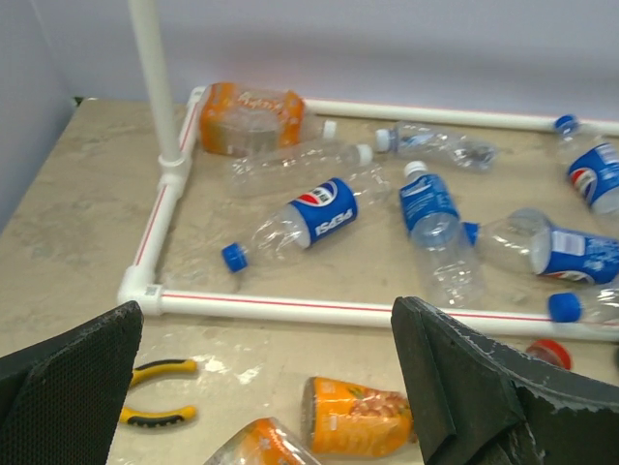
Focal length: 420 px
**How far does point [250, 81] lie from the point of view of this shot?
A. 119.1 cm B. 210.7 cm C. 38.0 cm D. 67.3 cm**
D.

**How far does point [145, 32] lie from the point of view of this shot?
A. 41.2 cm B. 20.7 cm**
A.

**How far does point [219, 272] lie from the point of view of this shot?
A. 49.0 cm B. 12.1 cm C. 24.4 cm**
A.

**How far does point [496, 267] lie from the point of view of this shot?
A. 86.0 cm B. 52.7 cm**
B.

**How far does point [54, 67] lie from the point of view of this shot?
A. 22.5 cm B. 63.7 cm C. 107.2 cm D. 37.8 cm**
B.

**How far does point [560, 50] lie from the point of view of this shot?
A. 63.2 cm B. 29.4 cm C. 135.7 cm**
A.

